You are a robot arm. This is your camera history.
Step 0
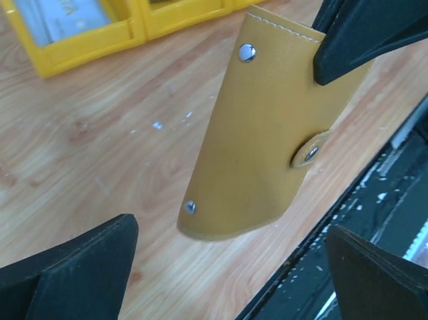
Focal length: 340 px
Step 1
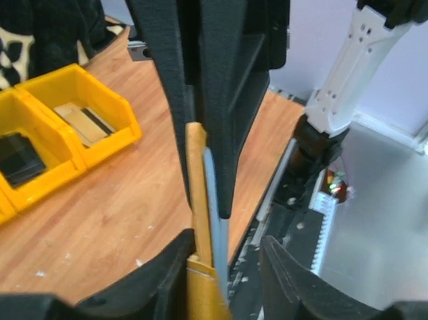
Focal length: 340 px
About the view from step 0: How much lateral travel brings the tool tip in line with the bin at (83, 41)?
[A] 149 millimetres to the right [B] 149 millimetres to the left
B
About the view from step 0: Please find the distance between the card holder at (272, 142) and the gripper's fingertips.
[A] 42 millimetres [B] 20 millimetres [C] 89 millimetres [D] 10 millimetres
A
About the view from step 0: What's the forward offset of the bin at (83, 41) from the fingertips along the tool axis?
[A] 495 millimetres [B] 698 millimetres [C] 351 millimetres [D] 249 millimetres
D
